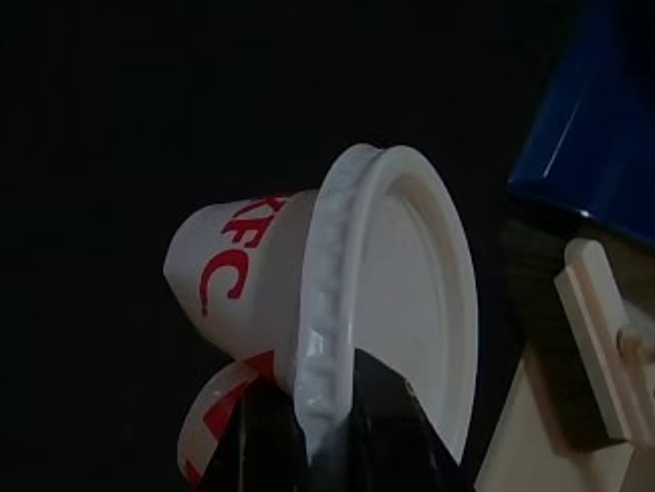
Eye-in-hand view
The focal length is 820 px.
[INFO] depth at the point at <611, 406>: 65.8 cm
[INFO] more distant: the point at <83, 174> or the point at <383, 488>: the point at <83, 174>
[INFO] the point at <527, 424> camera range: 69.6 cm
[INFO] the point at <575, 325> z distance from camera: 65.2 cm
[INFO] the point at <418, 311> depth value: 14.0 cm
